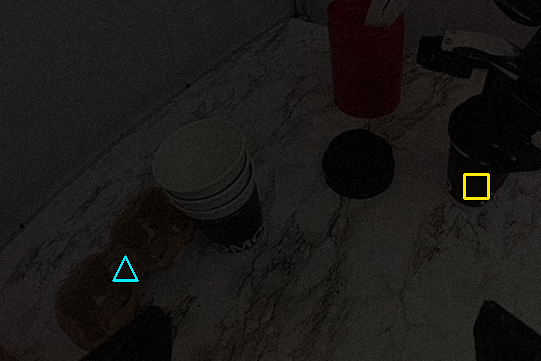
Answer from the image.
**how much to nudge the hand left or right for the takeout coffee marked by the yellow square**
Right 17 cm.

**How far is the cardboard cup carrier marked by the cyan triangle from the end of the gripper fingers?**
34 cm.

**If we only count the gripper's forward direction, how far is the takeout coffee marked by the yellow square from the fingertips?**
24 cm.

